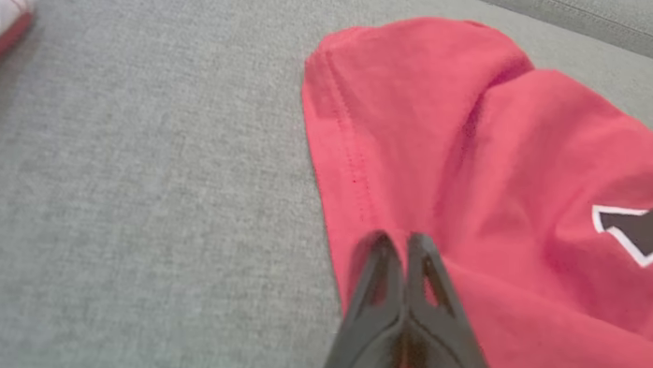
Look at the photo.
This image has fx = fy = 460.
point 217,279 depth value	0.132 m
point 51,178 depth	0.143 m
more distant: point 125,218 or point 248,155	point 248,155
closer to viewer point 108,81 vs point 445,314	point 445,314
